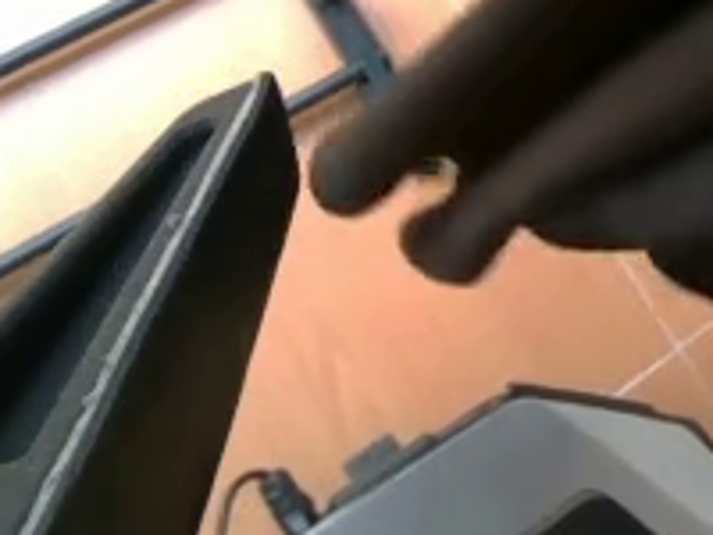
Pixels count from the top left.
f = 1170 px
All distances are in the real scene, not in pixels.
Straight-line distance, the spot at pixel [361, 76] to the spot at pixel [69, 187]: 28.3 cm.
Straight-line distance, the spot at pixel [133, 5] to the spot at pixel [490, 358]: 47.7 cm.
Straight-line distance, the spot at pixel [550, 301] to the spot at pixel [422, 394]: 15.3 cm.
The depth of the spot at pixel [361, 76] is 114.4 cm.
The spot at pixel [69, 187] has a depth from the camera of 115.0 cm.
